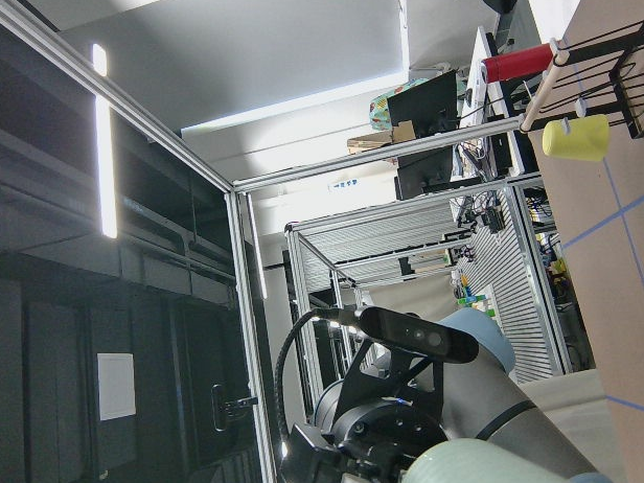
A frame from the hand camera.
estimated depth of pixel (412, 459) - 27.9 cm.
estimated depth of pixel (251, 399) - 139.0 cm.
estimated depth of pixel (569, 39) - 100.8 cm.
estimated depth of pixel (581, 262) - 121.2 cm.
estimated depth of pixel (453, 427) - 42.6 cm.
